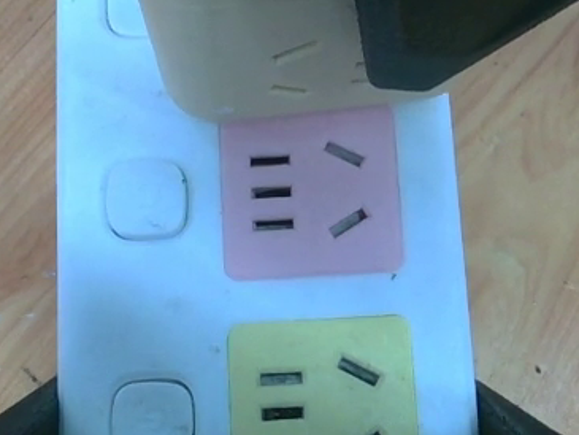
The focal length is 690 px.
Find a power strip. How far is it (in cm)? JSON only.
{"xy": [146, 307], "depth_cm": 12.8}
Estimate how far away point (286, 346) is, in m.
0.126
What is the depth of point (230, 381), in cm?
12.5
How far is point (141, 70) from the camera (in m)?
0.136
